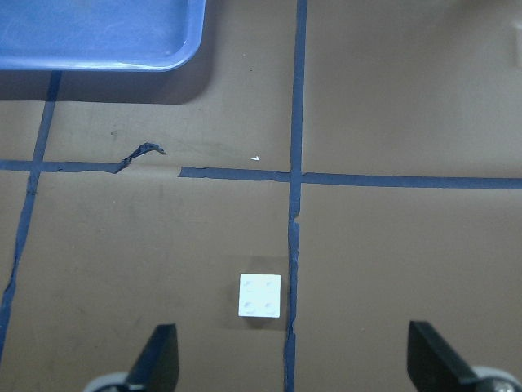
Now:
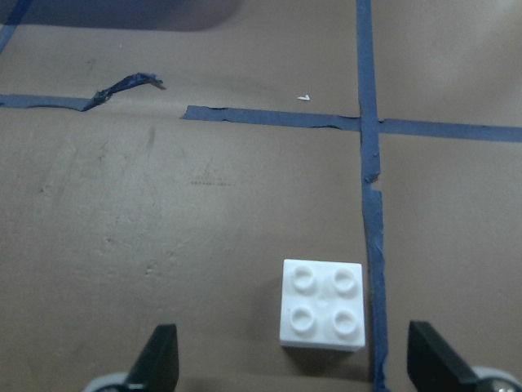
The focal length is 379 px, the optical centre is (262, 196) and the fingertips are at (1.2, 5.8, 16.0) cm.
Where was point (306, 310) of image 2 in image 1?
[251, 301]
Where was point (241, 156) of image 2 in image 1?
[216, 202]
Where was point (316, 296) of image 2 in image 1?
[256, 293]
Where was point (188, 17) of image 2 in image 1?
[174, 92]
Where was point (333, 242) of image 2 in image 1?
[270, 256]
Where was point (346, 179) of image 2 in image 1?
[279, 216]
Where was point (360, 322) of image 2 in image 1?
[277, 307]
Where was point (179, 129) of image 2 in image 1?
[177, 184]
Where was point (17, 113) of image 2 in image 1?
[72, 176]
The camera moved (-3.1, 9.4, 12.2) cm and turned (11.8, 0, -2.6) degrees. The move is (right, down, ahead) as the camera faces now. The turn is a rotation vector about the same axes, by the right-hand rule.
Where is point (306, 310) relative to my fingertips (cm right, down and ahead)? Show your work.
In image 1: (251, 301)
Lens distortion: small
Without the rotation = (251, 301) rotated by (-11.8, 0, 2.6) degrees = (243, 391)
Shift in y = 391 - 310 = 81 px
Pixels from centre = 391 - 196 = 195 px
Depth = (focal length * move down - pixels from centre * move ahead) / shift = (379 * 9.4 - 195 * 12.2) / 81 = (3562.6 - 2379) / 81 = 1183.6 / 81 = 14.6 cm
Right of the camera = (x - centre x) * depth / focal length = (306 - 262) * 14.6 / 379 = 1.7 cm
Down from the camera = (y - centre y) * depth / focal length = (310 - 196) * 14.6 / 379 = 4.4 cm
Offset = (right, down, depth) - fingertips = (1.7, 4.4, 14.6) - (1.2, 5.8, 16.0) = (0.5, -1.4, -1.4) cm
Is that point where the fingertips would close? maybe
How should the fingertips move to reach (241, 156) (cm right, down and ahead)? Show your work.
In image 1: (216, 202)
Lens distortion: small
Without the rotation = (216, 202) rotated by (-11.8, 0, 2.6) degrees = (213, 279)
Shift in y = 279 - 156 = 123 px
Pixels from centre = 279 - 196 = 83 px
Depth = (focal length * move down - pixels from centre * move ahead) / shift = (379 * 9.4 - 83 * 12.2) / 123 = (3562.6 - 1012.6) / 123 = 2550 / 123 = 20.7 cm
Right of the camera = (x - centre x) * depth / focal length = (241 - 262) * 20.7 / 379 = -1.1 cm
Down from the camera = (y - centre y) * depth / focal length = (156 - 196) * 20.7 / 379 = -2.2 cm
Offset = (right, down, depth) - fingertips = (-1.1, -2.2, 20.7) - (1.2, 5.8, 16.0) = (-2.3, -8.0, 4.7) cm
Is that point where the fingertips would close? no
